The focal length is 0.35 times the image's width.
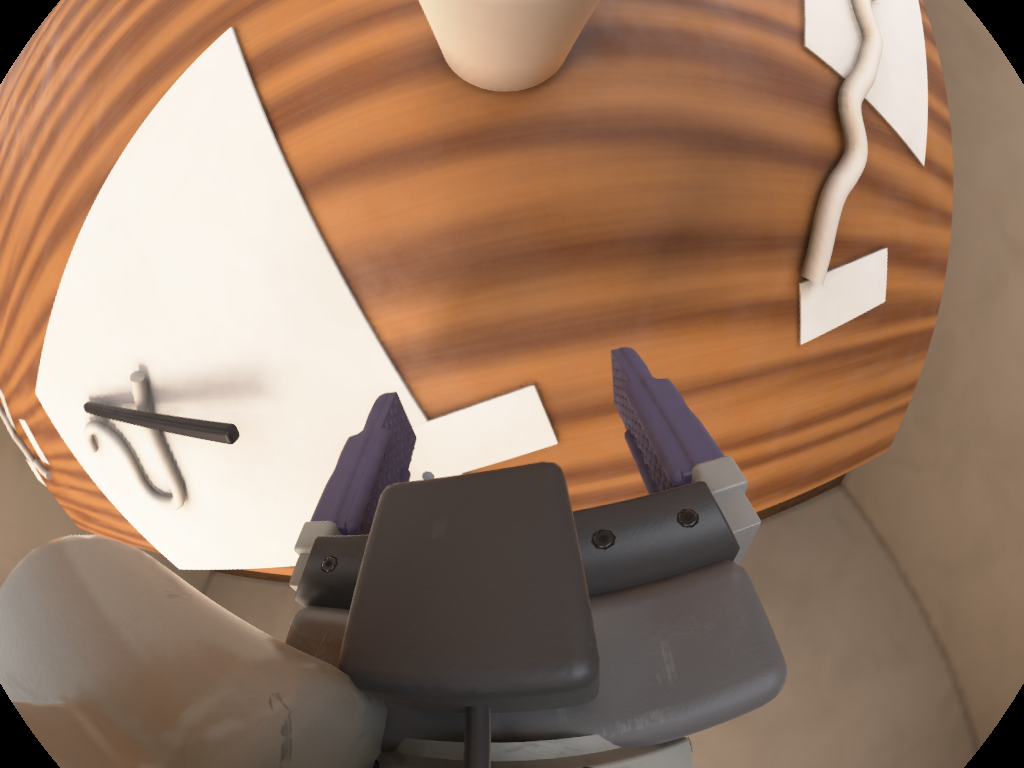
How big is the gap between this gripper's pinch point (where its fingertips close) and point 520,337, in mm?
52

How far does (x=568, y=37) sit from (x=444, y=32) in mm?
41

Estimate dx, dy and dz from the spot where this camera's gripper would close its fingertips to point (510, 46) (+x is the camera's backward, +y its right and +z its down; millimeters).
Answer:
(82, 2, -111)

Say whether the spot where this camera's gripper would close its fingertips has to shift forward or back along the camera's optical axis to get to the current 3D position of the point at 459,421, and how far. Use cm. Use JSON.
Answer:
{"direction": "forward", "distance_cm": 6.5}

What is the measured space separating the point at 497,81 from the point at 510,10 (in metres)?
0.070

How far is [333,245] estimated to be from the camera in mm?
165

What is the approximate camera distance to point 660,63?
0.390ft

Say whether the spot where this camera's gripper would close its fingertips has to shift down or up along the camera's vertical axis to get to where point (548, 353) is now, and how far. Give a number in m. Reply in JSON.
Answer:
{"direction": "up", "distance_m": 0.023}

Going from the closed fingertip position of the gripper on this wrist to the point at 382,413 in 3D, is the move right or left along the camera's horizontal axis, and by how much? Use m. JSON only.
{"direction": "left", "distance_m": 0.051}

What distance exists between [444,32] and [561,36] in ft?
0.123

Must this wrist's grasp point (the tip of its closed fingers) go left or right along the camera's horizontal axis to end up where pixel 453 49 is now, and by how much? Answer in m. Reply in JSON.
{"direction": "left", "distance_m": 0.019}

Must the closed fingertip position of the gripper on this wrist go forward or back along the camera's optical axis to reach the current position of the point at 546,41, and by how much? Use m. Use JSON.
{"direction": "back", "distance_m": 0.083}

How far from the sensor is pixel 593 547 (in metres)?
0.062

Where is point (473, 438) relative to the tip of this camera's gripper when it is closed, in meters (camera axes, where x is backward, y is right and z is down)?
(-0.072, -0.023, 0.030)

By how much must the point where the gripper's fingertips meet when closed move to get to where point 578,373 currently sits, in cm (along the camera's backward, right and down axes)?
(-5.4, 4.2, -1.2)

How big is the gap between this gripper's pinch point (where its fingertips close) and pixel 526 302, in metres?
0.059

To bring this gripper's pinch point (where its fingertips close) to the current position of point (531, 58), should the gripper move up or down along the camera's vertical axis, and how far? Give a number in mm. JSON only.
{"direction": "up", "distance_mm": 119}

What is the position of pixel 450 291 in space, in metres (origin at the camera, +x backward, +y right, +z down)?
(-0.183, -0.033, -0.049)

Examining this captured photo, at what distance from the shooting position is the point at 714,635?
40 mm

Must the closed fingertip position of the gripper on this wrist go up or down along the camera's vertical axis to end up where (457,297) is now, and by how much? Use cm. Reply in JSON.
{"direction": "up", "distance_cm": 5.2}
